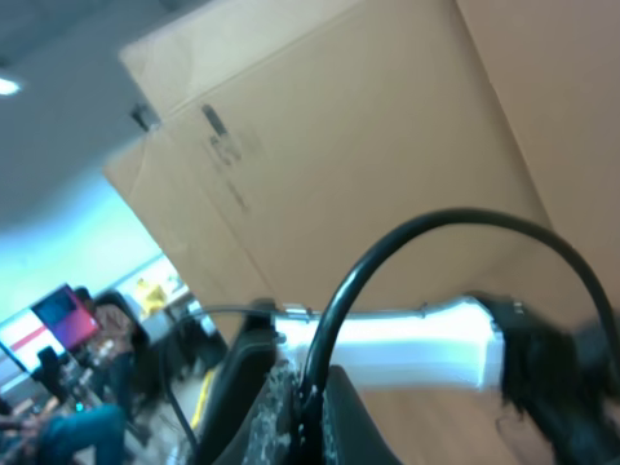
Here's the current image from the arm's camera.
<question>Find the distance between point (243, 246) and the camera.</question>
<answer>roughly 82.8 cm</answer>
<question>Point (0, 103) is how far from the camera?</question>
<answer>roughly 308.1 cm</answer>
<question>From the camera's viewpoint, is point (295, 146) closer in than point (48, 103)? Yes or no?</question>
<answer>yes</answer>
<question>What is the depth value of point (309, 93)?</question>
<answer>roughly 80.1 cm</answer>
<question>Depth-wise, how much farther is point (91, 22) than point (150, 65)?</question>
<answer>roughly 231.9 cm</answer>
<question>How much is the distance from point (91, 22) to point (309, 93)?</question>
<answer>roughly 306.4 cm</answer>
